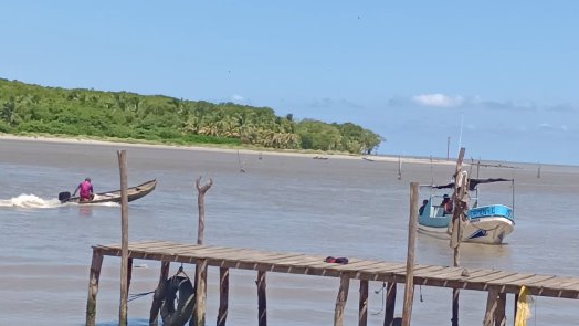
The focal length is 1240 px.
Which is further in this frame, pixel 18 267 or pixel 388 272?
pixel 18 267

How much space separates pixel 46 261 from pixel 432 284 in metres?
11.3

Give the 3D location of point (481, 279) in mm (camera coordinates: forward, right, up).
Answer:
(17882, 2743, -1660)

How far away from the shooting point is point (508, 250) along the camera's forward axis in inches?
1470

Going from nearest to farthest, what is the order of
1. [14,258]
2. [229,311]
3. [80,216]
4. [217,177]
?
1. [229,311]
2. [14,258]
3. [80,216]
4. [217,177]

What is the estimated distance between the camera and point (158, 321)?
20.7 metres

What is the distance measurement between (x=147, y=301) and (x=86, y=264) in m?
4.47

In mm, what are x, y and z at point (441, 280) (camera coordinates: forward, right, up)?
(17865, 2173, -1676)

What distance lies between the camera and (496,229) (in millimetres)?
38827

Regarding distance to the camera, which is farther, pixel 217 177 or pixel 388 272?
pixel 217 177

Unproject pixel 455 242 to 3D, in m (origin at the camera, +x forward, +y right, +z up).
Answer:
(23.36, 3.11, -1.49)

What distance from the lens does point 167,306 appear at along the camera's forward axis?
20401 mm

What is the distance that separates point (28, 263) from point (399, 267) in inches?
408

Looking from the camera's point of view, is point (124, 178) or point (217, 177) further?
point (217, 177)

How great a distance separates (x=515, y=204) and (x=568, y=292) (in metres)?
45.4

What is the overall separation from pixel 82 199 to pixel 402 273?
26245 mm

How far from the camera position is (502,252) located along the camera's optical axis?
36582 mm

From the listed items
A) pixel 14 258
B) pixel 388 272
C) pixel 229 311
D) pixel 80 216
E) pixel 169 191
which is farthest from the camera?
pixel 169 191

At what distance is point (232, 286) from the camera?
82.2 ft

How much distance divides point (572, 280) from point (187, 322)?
20.5 feet

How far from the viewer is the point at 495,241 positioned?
38.9 metres

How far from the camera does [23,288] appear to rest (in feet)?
74.7

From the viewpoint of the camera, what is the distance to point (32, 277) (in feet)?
79.2
